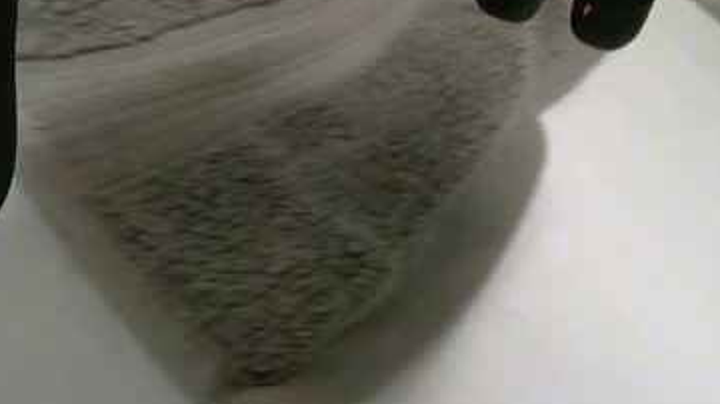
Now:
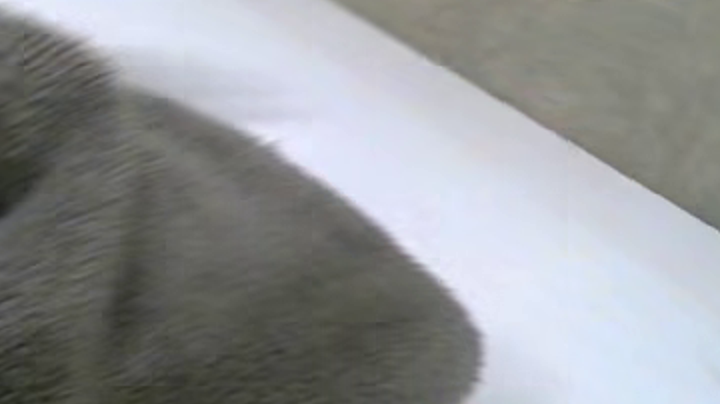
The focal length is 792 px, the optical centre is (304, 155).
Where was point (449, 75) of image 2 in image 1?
out of view
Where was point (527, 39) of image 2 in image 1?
out of view
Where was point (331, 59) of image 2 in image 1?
out of view
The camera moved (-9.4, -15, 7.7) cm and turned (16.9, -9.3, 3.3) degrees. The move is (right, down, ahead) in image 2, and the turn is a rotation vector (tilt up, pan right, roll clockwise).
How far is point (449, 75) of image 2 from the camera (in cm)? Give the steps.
In image 1: out of view, so can't triangulate
Depth ~ 76.5 cm
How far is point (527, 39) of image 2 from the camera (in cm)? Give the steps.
In image 1: out of view, so can't triangulate
Depth ~ 72.6 cm
